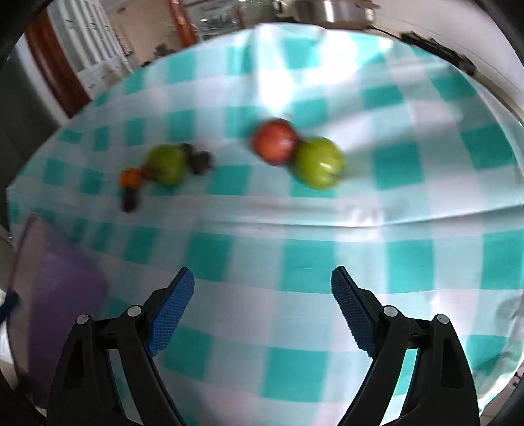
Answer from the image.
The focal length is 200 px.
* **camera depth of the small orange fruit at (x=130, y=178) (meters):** 0.28
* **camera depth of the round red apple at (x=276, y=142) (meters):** 0.23
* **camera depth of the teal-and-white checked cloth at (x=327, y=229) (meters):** 0.21
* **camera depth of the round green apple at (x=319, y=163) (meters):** 0.20
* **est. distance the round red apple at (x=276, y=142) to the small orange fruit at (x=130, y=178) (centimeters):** 25
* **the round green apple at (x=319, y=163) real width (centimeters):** 6
